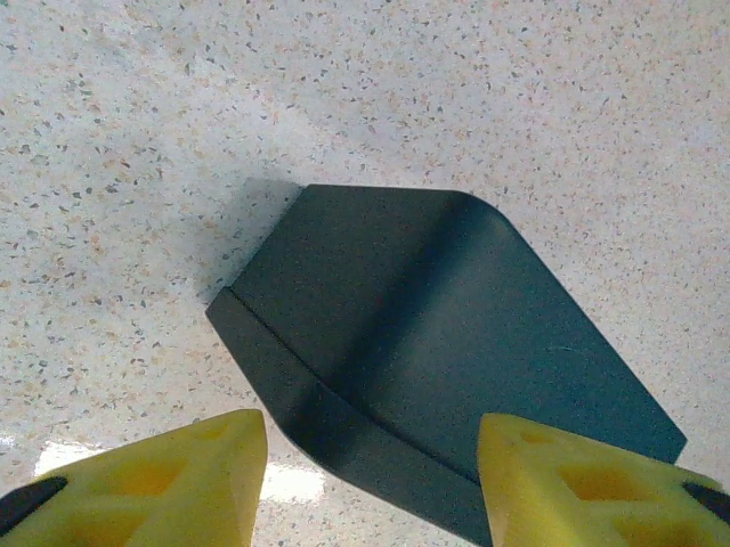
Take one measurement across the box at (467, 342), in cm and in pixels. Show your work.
True span ~ 7.9 cm
Opposite edges: (319, 464), (552, 274)
Apparent span = sqrt((552 - 319)**2 + (464 - 274)**2) = 301 px
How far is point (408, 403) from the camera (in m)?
0.10
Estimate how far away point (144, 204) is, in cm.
18.4
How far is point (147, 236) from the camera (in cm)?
18.8
